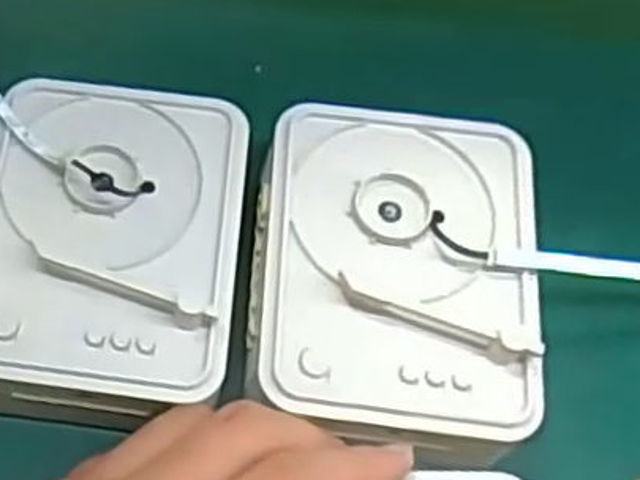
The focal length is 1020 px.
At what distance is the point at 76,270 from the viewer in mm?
348

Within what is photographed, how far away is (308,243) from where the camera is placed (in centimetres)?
37.5

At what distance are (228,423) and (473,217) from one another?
0.419 ft

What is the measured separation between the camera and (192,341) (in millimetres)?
352

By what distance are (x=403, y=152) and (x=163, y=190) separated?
0.092 meters

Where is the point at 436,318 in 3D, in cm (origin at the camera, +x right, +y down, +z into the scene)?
(3.8, 2.7, 36.9)

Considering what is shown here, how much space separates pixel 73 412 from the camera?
1.177 ft

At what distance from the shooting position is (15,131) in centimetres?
37.2

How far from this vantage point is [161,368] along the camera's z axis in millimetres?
348

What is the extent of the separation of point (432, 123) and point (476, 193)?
0.111 ft

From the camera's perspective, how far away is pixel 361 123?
1.326ft

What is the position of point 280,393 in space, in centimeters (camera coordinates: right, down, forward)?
(-1.4, 5.3, 35.2)

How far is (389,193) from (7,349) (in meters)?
0.152

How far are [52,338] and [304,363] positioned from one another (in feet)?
0.285

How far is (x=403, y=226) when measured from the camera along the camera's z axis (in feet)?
1.270

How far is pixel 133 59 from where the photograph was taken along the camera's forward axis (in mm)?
500

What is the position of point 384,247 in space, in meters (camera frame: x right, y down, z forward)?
(0.022, 0.003, 0.383)

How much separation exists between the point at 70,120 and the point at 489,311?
16.8cm
